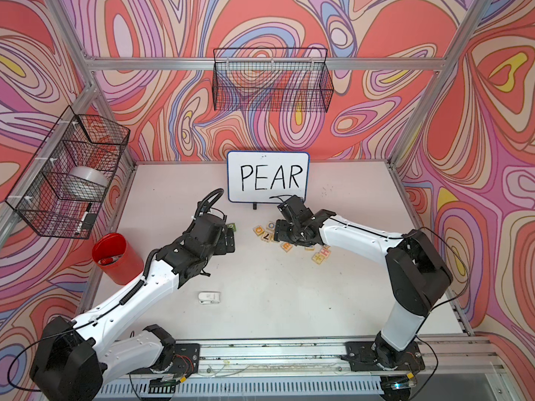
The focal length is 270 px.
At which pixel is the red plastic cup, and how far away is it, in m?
(111, 252), 0.804 m
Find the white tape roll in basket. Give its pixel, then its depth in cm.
(94, 183), 71.3 cm
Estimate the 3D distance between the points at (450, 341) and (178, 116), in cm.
116.5
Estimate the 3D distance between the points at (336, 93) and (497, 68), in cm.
44.7
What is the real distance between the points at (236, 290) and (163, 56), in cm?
80.1
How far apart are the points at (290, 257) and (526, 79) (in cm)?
77.9
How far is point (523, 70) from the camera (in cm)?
66.5
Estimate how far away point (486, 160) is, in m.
0.776
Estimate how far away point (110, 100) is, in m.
1.019
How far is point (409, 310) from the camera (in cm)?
50.5
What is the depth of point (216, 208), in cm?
70.6
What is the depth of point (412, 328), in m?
0.564
